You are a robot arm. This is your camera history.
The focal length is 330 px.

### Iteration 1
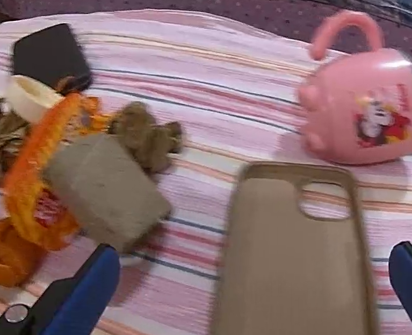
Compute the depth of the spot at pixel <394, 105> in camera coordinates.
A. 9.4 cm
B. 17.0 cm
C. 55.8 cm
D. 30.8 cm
B
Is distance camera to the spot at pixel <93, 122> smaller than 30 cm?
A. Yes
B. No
A

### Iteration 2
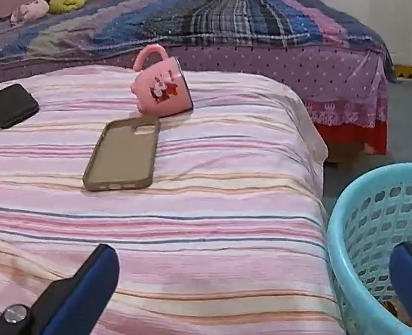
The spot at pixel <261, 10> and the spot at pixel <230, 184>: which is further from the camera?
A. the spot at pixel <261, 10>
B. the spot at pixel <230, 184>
A
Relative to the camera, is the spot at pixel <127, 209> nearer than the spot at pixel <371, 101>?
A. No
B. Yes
B
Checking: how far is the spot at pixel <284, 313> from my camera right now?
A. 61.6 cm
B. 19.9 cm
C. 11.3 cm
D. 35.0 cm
B
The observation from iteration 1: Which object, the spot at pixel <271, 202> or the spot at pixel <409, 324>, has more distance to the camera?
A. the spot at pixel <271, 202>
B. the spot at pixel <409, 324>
A
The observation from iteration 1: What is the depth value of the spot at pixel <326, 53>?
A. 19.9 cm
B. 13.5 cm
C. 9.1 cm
A
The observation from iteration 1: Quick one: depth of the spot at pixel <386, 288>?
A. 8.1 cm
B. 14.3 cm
B
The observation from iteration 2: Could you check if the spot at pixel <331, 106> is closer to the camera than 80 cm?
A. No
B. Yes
A
